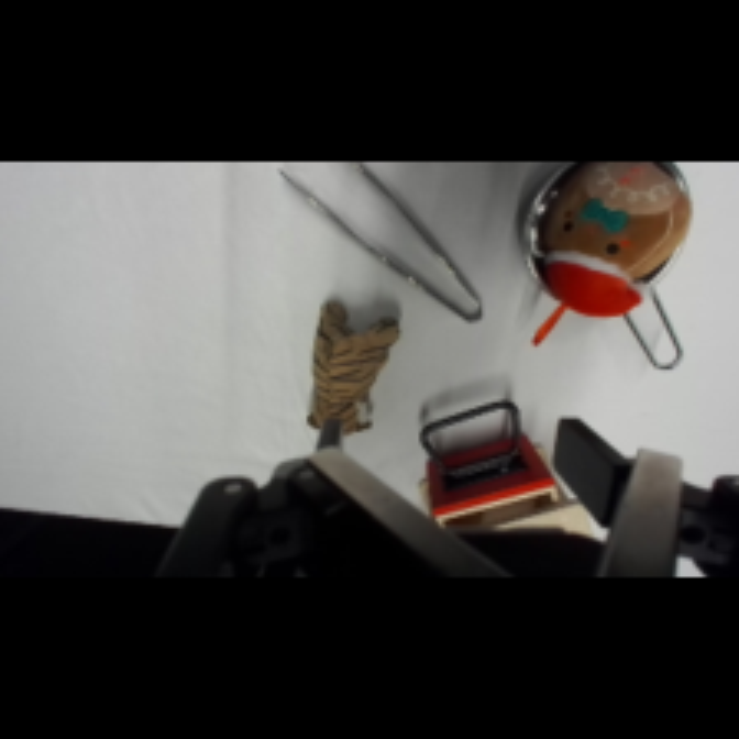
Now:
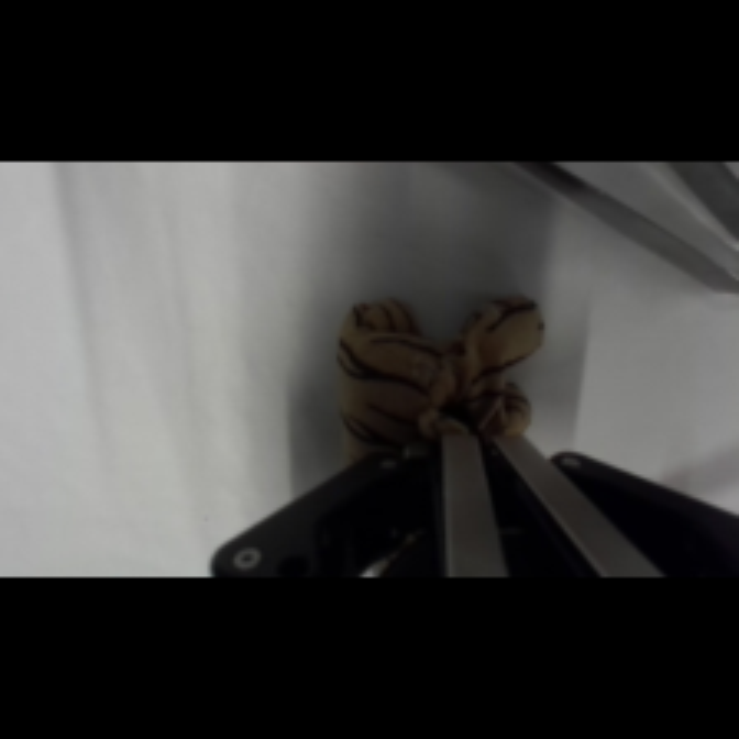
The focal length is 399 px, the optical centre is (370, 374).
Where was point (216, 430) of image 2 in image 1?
[247, 347]
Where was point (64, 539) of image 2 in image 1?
[175, 386]
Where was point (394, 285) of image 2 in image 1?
[328, 296]
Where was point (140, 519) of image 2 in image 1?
[209, 382]
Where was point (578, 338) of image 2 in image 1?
[403, 328]
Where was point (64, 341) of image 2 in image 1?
[187, 301]
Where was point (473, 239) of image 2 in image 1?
[362, 282]
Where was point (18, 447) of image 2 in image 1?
[160, 343]
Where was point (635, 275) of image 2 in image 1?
[427, 305]
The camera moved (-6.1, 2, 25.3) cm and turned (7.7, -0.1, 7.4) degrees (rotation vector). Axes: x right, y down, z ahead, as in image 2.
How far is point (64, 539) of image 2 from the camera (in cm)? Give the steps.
Same point in image 1: (175, 386)
Lens distortion: small
Corrected for the turn = (175, 386) rotated by (-7.7, 0.1, -7.4) degrees = (179, 466)
Shift in x = 179 - 64 = 115 px
Pixels from centre = 179 - 370 = -191 px
Depth = (focal length × move right - pixels from centre × move ahead) / shift = (399 × (-6.1) - (-191) × 25.3) / 115 = (-2433.9 - (-4832.3)) / 115 = 2398.4 / 115 = 20.9 cm
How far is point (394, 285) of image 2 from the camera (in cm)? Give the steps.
Same point in image 1: (328, 296)
Lens distortion: small
Corrected for the turn = (328, 296) rotated by (-7.7, 0.1, -7.4) degrees = (323, 356)
Shift in x = 323 - 394 = -71 px
Pixels from centre = 323 - 370 = -47 px
Depth = (focal length × move right - pixels from centre × move ahead) / shift = (399 × (-6.1) - (-47) × 25.3) / (-71) = (-2433.9 - (-1189.1)) / (-71) = -1244.8 / (-71) = 17.5 cm
